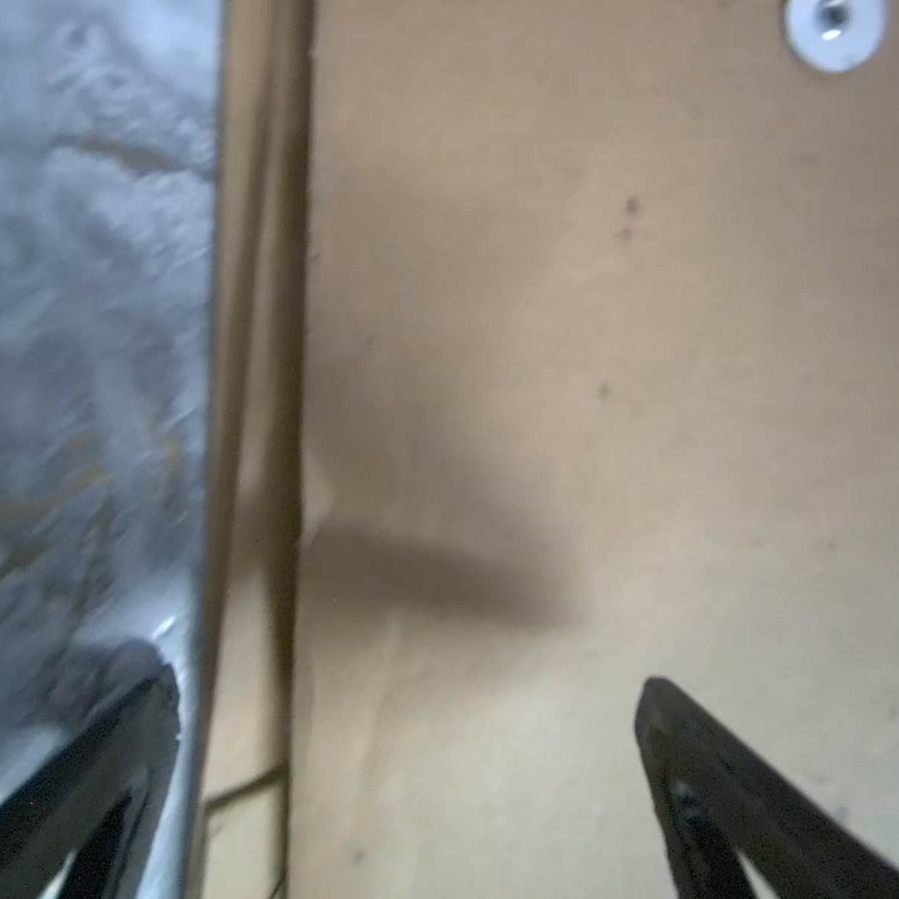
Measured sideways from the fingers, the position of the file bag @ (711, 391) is 7.4 cm right.
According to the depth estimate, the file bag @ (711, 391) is 12.2 cm from the camera.
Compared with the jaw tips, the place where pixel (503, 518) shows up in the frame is higher.
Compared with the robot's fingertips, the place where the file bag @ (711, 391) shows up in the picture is higher.
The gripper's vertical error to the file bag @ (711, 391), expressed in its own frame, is 4.0 cm up.
